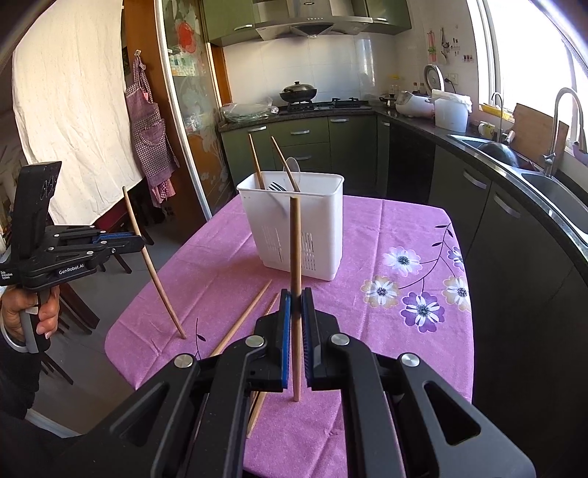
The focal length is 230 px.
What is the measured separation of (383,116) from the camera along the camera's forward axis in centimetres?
136.6

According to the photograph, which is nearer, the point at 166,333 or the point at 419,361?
the point at 419,361

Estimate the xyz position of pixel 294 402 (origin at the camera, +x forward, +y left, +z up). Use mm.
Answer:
(219, -3, -187)

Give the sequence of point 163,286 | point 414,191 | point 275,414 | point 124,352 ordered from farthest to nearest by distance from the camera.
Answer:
point 414,191 → point 163,286 → point 124,352 → point 275,414

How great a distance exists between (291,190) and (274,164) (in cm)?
162.0

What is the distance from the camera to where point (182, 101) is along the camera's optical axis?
1.12m

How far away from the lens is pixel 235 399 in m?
0.05

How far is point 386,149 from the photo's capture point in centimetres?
148.6

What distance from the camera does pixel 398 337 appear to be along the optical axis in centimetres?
26.3

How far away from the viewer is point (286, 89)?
62.27 inches

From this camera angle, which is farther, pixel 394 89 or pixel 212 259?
pixel 394 89

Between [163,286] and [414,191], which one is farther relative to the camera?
[414,191]

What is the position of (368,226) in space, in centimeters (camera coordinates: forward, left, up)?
(45.9, -16.1, 3.5)

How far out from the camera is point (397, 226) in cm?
44.6

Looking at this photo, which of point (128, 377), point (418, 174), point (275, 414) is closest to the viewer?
point (275, 414)

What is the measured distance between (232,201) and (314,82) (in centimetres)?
188.9

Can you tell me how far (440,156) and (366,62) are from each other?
5.354ft

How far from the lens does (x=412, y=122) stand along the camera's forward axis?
1.05 meters

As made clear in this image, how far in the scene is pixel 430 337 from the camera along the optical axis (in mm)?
249

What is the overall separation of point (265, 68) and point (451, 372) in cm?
243.3

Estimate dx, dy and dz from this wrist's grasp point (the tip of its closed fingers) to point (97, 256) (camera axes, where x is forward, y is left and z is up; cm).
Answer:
(2.4, 18.3, 2.3)

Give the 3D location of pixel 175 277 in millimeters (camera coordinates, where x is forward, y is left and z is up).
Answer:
(417, 239, -71)

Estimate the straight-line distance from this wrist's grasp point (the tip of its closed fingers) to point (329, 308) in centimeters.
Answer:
20.7

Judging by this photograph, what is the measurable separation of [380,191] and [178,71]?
1.85 meters

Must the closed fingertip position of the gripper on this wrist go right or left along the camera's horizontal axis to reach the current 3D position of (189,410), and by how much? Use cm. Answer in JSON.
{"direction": "left", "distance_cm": 3.5}

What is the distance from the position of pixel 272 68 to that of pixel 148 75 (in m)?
1.27

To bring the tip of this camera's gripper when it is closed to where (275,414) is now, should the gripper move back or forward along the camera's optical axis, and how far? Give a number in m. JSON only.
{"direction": "forward", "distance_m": 0.079}
